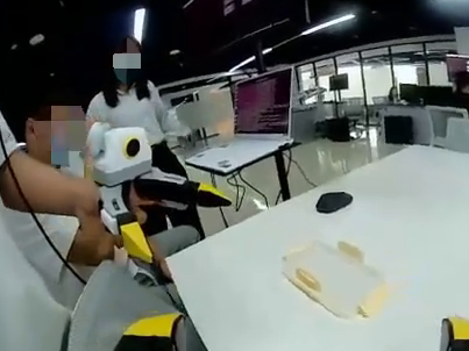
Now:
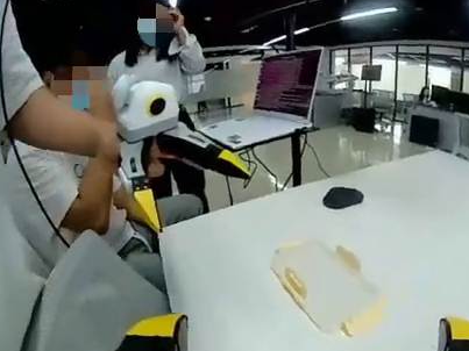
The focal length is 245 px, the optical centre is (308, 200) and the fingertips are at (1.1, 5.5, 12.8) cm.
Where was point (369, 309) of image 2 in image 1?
[378, 291]
